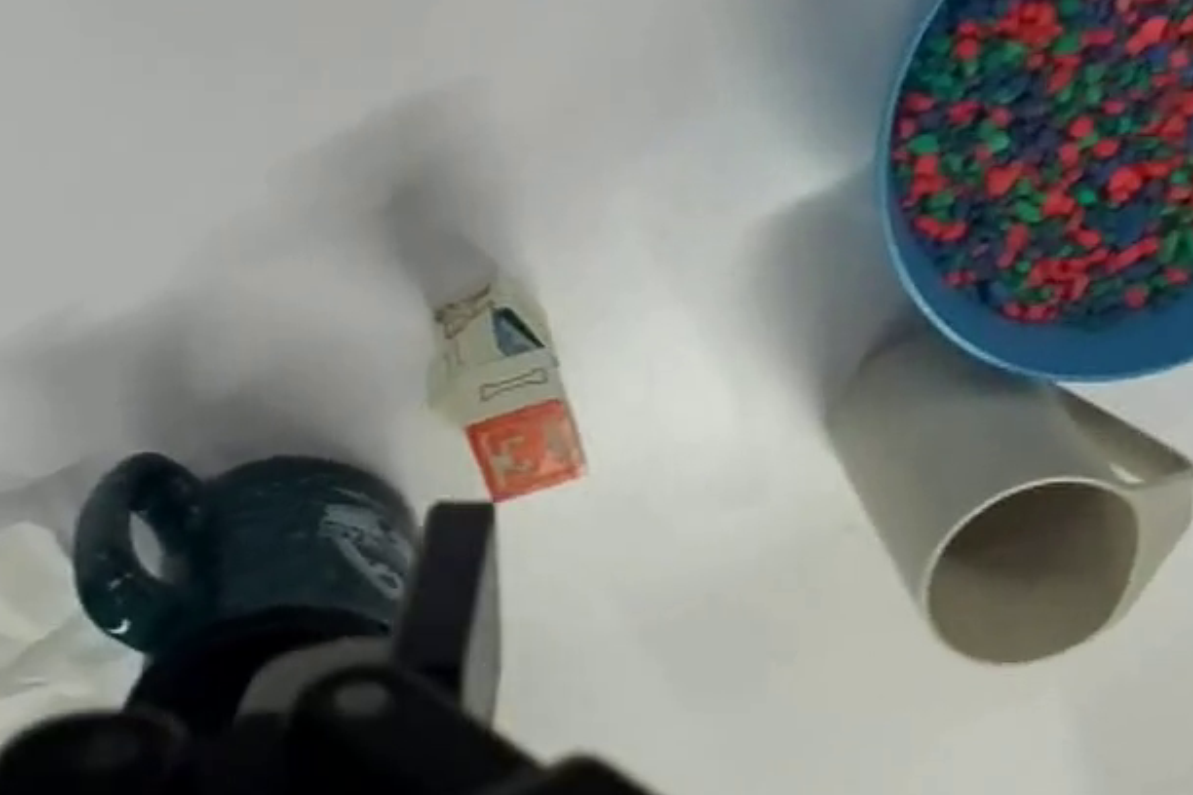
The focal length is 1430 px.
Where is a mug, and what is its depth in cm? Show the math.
Pixel: (1030, 532)
Edges: (828, 416), (1139, 592)
Size in the image = √((1139 - 828)² + (592 - 416)²) = 357 px
True size ≈ 12.4 cm
Depth = focal length × true size / size in the image = 1430 × 12.4 / 357 = 49.7 cm
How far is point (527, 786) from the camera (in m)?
0.098
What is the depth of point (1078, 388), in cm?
56.1
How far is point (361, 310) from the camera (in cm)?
48.8
